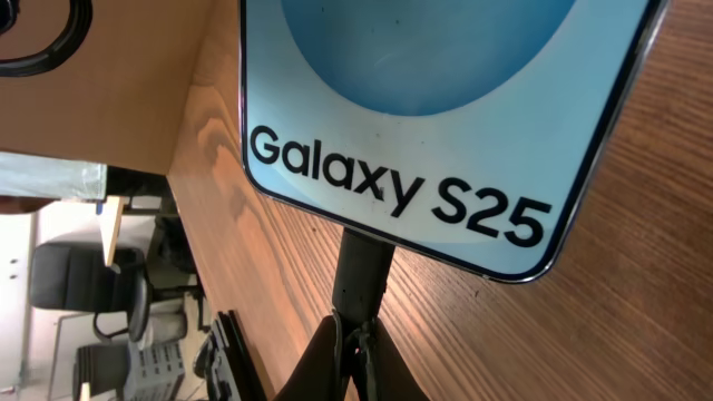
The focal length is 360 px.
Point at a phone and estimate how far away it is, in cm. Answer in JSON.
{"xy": [431, 107], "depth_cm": 6.2}
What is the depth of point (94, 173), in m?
1.05
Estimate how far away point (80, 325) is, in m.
2.36
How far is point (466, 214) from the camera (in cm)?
6.4
